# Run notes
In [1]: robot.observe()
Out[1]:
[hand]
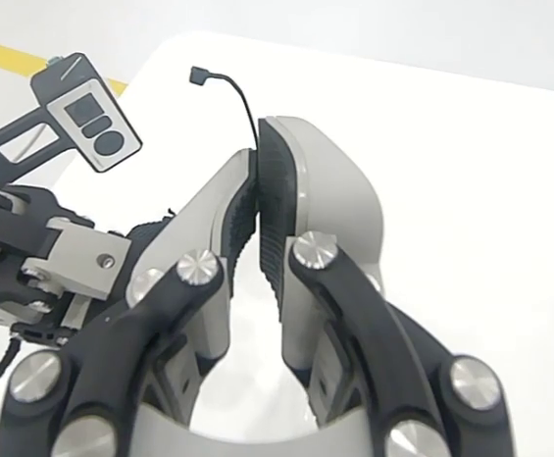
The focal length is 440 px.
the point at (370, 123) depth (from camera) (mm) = 410
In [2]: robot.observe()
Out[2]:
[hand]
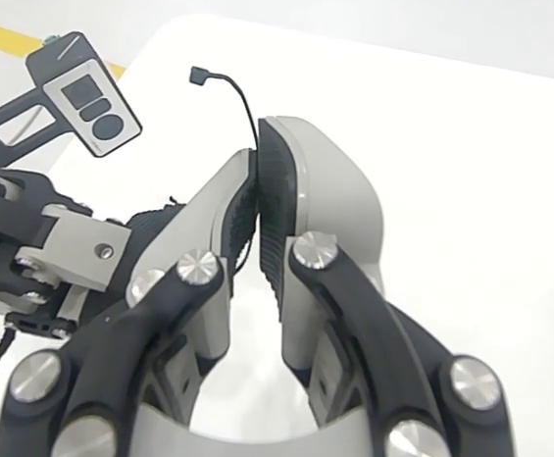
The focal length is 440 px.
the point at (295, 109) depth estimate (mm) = 416
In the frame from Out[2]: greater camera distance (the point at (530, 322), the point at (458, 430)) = point at (530, 322)
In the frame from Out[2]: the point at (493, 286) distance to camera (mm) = 327
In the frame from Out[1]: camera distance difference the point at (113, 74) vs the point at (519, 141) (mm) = 1116
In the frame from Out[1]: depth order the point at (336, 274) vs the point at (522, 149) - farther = point at (522, 149)
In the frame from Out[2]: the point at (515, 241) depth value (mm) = 334
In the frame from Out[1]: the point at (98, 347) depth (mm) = 75
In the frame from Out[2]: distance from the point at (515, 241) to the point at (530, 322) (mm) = 55
